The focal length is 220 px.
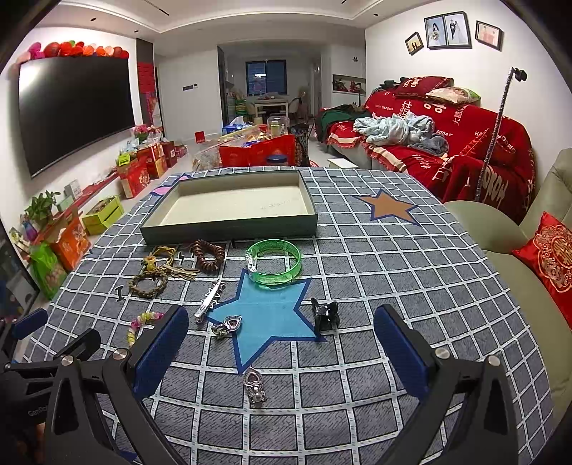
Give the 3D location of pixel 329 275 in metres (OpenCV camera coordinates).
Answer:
(0.062, 0.039, 0.269)

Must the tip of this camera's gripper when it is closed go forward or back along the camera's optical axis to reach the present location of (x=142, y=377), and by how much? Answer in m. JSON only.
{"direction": "back", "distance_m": 0.072}

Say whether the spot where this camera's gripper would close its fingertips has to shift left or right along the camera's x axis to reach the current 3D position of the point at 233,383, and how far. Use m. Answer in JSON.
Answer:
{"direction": "left", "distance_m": 0.043}

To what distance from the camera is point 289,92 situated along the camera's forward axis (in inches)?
191.70

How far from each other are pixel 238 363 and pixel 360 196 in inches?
15.86

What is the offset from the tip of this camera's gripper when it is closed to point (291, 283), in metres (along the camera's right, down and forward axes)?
(0.012, 0.010, 0.131)

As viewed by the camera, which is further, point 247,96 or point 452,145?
point 247,96

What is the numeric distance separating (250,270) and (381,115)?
9.178ft

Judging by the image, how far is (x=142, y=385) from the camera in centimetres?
5.6

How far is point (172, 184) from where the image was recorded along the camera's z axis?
556 mm

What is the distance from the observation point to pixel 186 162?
279.0 cm

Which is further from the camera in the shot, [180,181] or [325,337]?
[180,181]

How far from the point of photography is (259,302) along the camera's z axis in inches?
9.43

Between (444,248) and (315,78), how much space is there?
5.98 meters

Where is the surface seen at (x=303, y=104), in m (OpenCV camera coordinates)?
(0.628, -3.744, 5.024)

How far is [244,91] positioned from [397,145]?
16.776ft

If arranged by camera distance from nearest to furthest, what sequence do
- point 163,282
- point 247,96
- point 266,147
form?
point 163,282, point 266,147, point 247,96

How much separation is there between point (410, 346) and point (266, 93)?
6261 mm

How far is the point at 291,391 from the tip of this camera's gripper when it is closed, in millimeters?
95

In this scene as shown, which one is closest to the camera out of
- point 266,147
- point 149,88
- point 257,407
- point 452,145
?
point 257,407

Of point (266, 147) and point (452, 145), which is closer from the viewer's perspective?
point (266, 147)

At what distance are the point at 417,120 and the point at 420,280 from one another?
185.5cm

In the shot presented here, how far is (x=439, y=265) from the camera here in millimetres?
268

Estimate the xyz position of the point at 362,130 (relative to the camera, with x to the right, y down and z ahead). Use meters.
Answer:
(0.691, -0.953, 1.577)

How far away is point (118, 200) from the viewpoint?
158.6 cm

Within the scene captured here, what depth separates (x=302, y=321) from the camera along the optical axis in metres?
0.22

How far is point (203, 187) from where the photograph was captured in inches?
18.88
